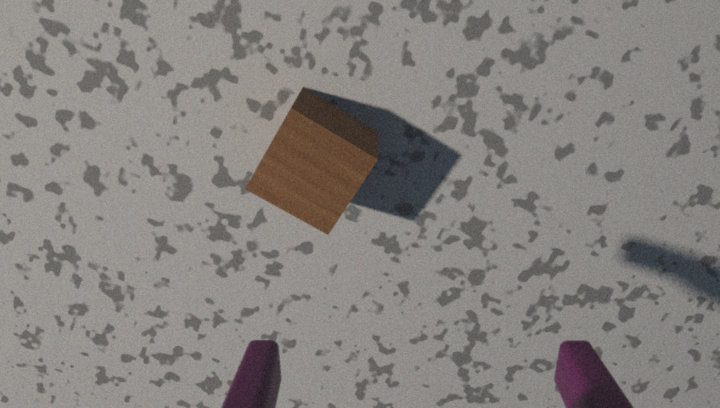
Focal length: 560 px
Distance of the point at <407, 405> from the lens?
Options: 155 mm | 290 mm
290 mm
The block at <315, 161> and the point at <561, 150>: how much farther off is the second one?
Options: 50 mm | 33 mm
33 mm
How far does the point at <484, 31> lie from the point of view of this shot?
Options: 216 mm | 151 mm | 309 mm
216 mm
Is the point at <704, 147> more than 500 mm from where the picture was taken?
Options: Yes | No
No
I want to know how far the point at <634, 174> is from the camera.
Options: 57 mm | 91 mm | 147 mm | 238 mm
238 mm
